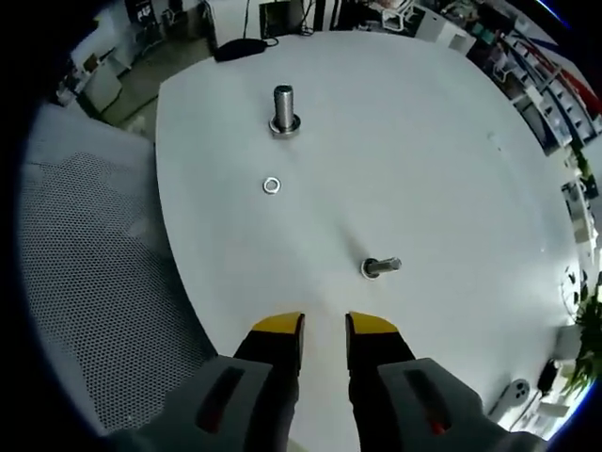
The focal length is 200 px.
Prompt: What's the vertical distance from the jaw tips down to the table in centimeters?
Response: 4.8 centimetres.

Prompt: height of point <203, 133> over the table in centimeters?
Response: 0.0 centimetres.

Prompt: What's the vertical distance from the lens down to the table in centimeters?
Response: 18.5 centimetres.

